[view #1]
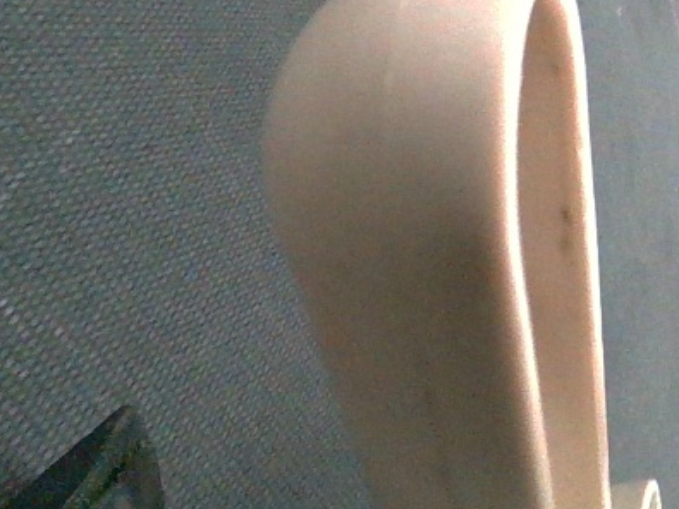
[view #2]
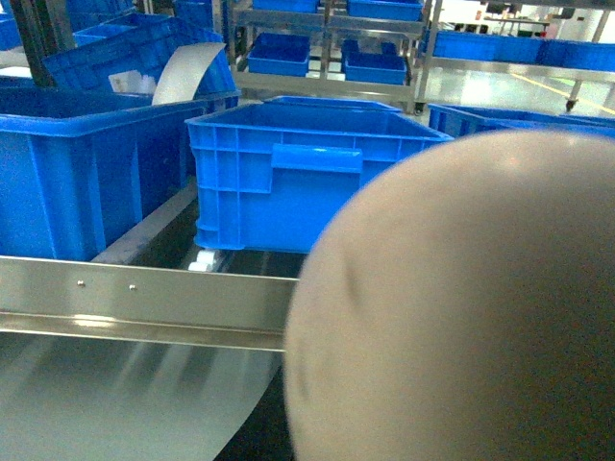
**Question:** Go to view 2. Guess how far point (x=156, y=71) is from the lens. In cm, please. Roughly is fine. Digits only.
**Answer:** 88

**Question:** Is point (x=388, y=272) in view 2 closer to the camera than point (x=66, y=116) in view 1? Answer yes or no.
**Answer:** Yes

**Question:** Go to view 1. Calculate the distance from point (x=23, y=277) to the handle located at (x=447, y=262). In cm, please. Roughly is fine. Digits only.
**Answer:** 9

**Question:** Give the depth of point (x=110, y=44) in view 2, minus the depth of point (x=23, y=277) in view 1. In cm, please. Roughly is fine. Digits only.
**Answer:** 74

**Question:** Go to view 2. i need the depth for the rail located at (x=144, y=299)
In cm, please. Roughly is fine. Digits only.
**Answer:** 44

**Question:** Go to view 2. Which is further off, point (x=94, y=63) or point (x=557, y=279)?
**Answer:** point (x=94, y=63)

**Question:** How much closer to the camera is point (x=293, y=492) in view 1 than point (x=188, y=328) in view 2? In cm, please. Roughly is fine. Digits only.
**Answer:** 28

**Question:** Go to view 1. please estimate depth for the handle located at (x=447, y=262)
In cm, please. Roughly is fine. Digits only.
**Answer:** 6

